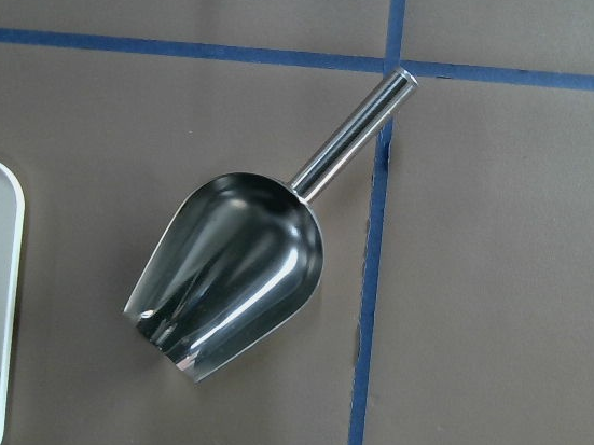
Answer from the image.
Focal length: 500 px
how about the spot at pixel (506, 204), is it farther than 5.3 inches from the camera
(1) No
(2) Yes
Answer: 2
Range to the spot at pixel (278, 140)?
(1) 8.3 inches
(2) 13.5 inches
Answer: 2
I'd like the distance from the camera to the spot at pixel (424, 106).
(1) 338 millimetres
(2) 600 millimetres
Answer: 1
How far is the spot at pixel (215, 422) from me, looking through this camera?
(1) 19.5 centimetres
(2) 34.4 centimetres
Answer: 2
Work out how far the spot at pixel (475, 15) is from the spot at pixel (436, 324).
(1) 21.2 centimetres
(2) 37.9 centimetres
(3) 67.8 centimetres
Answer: 1
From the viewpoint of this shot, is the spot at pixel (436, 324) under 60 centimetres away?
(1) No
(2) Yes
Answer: 2
